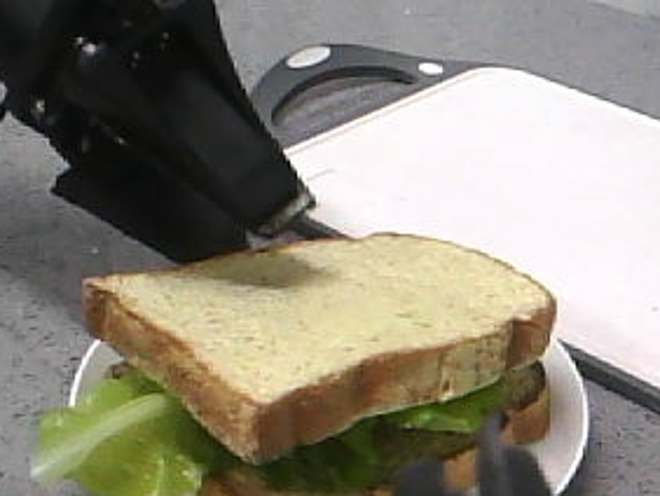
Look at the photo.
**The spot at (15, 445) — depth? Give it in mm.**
421

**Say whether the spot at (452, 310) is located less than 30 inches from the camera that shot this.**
yep

